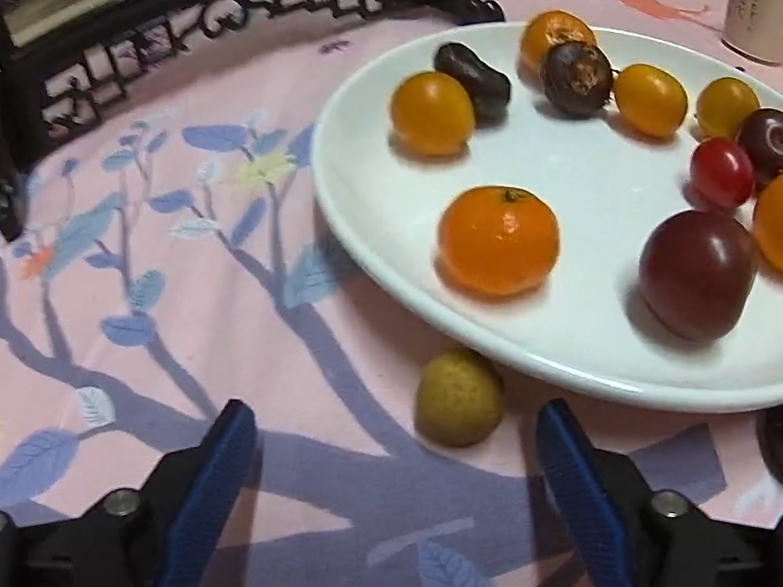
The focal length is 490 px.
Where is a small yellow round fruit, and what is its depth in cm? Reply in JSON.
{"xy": [463, 392], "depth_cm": 12.0}
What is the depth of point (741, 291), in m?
0.12
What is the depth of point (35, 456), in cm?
13.9
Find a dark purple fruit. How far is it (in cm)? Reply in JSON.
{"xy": [697, 266], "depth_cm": 11.8}
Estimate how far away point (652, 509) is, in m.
0.07
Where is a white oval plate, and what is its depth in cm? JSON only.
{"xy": [586, 335], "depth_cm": 14.4}
